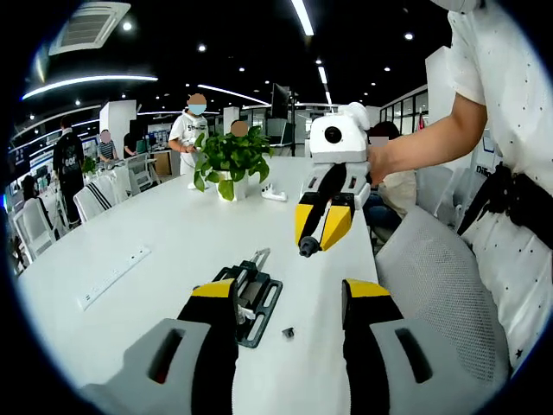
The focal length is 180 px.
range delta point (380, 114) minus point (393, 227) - 373.5 cm
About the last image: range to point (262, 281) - 31.8 cm
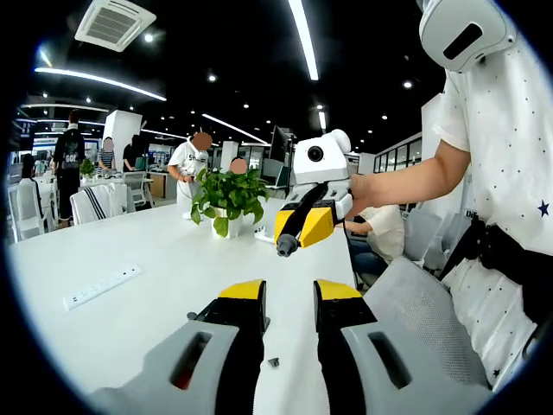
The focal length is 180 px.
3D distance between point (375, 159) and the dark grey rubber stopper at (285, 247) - 609.5 cm
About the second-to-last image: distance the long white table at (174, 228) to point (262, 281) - 39.0 cm
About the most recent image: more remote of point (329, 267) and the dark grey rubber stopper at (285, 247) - point (329, 267)
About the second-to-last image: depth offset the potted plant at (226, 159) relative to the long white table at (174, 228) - 13.0 cm
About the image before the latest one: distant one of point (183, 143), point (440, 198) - point (183, 143)
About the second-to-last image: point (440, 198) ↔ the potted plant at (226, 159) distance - 140.8 cm
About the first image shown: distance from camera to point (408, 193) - 102.8 cm
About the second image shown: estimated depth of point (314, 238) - 16.3 cm
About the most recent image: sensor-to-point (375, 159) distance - 529.7 cm
